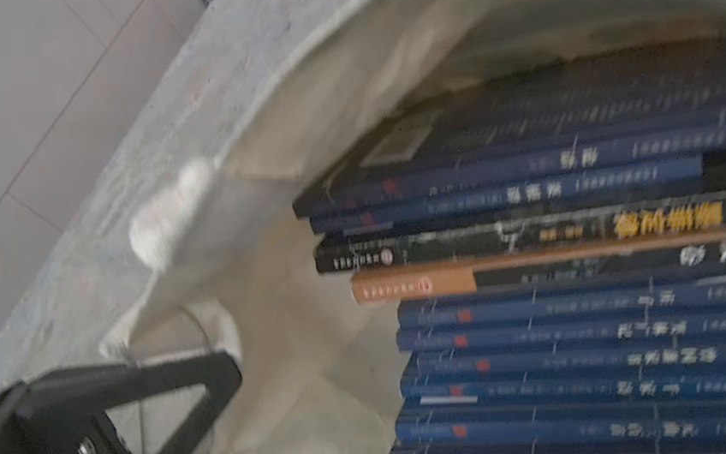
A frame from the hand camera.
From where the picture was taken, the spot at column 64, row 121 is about 74 cm away.
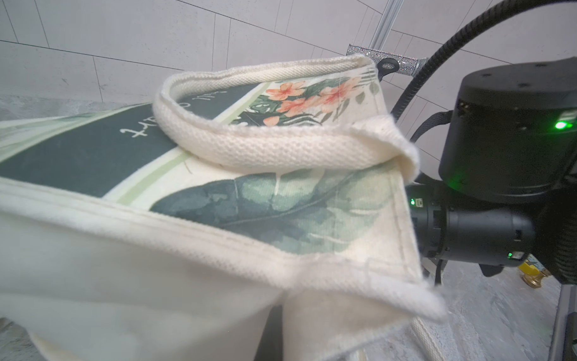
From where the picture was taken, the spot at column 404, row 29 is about 76 cm away.
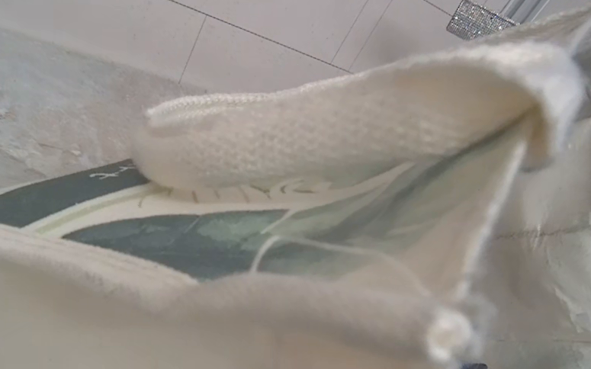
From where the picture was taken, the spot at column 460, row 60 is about 8 cm away.
